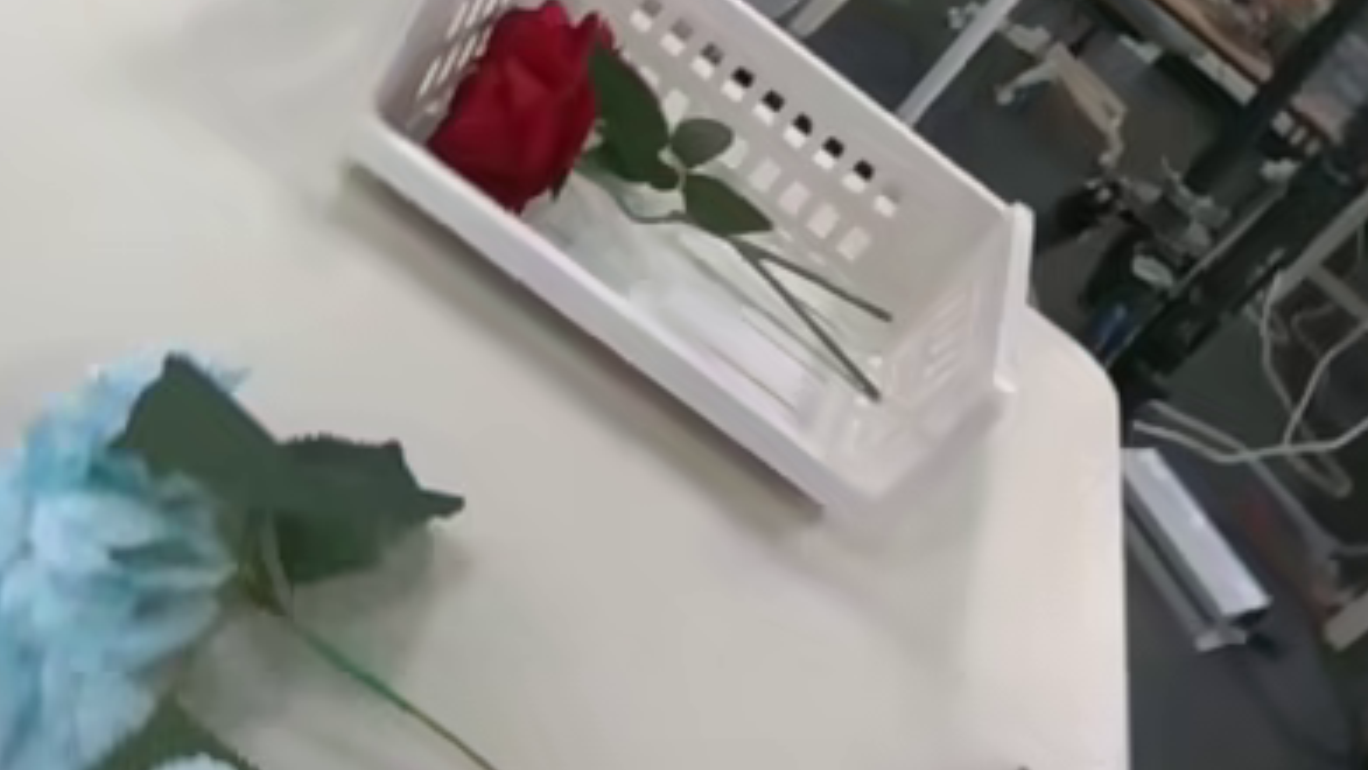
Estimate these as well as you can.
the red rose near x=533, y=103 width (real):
71 millimeters
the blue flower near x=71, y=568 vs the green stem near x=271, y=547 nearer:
the blue flower
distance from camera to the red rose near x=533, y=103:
713 millimeters
